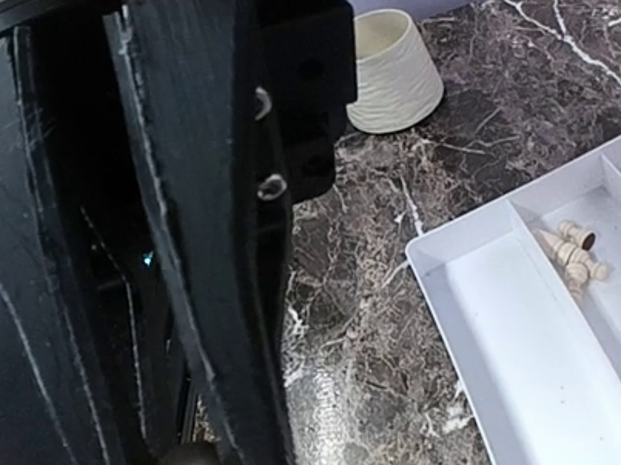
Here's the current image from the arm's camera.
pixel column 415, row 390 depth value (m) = 0.329
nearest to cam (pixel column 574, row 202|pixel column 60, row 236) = pixel column 60, row 236
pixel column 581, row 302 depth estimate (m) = 0.311
